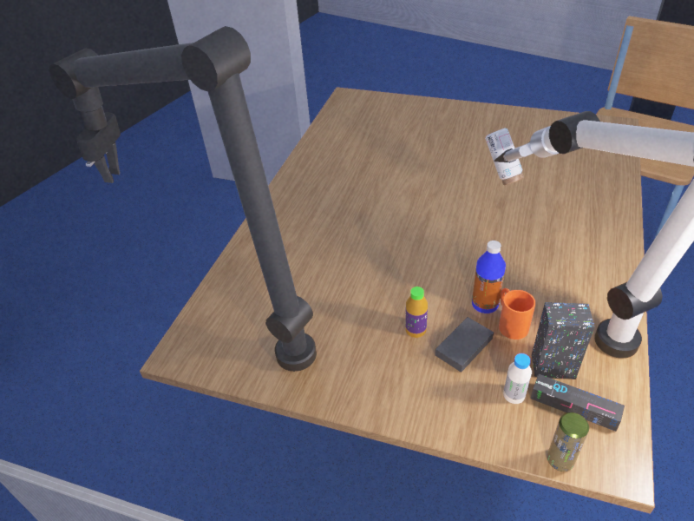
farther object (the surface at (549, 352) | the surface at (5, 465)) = surface at (549, 352)
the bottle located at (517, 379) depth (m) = 1.2
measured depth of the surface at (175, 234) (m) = 2.8
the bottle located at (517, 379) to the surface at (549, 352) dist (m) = 0.1
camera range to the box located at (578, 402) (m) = 1.2
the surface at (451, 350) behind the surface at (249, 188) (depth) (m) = 0.3
